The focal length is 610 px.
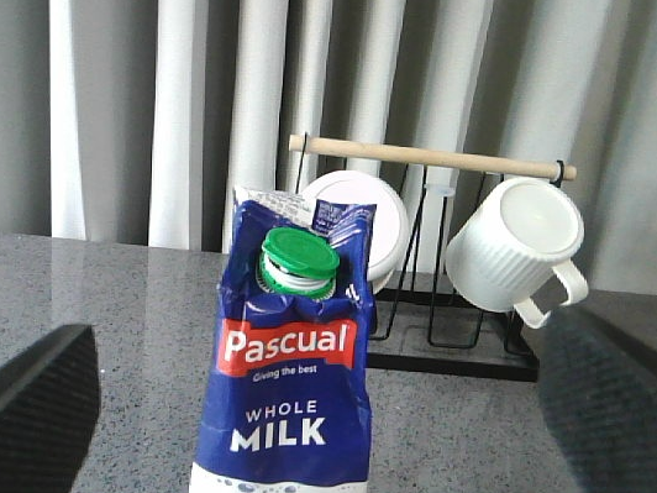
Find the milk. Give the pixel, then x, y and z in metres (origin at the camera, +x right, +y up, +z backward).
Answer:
(294, 392), at (-0.013, -0.054, -0.231)

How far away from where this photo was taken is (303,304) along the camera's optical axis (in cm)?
22.3

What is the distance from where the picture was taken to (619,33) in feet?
2.129

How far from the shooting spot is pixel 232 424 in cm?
22.5

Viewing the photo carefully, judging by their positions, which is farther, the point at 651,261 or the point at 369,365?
the point at 651,261

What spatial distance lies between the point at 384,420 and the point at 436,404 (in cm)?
4.9

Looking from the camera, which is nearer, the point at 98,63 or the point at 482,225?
the point at 482,225

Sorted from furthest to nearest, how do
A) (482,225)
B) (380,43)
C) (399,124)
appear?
(399,124) → (380,43) → (482,225)

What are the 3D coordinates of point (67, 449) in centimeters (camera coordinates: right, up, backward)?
(-4.4, -3.4, -10.7)

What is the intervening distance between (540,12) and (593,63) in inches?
2.94

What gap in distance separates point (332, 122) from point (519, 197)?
0.854ft

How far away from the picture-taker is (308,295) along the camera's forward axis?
0.742 ft

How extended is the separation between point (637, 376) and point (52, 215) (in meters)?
0.696

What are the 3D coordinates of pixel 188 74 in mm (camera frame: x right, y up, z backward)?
(-142, 174, -609)

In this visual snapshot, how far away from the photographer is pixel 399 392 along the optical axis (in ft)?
1.599

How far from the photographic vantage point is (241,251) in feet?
0.758

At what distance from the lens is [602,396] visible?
0.323 feet

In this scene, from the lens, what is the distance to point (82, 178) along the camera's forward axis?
2.128 ft
